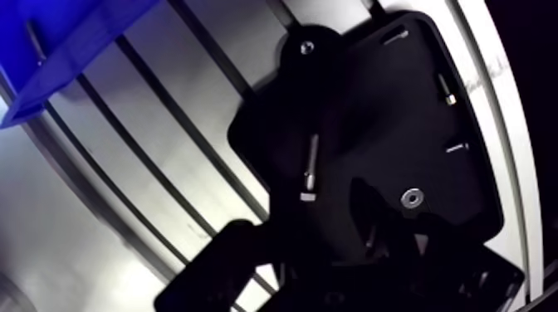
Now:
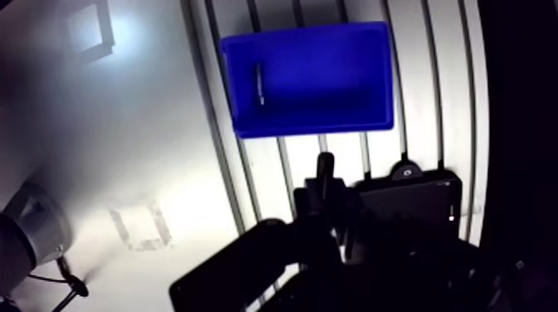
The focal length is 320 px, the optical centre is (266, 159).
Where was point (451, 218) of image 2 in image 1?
[451, 100]
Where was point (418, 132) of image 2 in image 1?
out of view
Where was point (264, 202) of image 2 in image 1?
[134, 197]
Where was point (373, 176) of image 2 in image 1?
[255, 86]
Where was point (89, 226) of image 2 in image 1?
[31, 287]
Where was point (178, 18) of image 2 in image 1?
out of view
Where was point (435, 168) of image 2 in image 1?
[367, 18]
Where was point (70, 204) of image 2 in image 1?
[8, 270]
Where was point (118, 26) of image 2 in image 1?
out of view
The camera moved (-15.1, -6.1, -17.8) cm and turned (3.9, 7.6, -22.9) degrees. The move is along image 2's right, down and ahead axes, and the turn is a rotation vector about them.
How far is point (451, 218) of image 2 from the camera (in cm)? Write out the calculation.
In image 1: (451, 100)
Lens distortion: too large to triangulate
Estimated depth ≈ 37.8 cm
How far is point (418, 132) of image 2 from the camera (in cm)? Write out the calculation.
In image 1: out of view, so can't triangulate
Estimated depth ≈ 35.6 cm
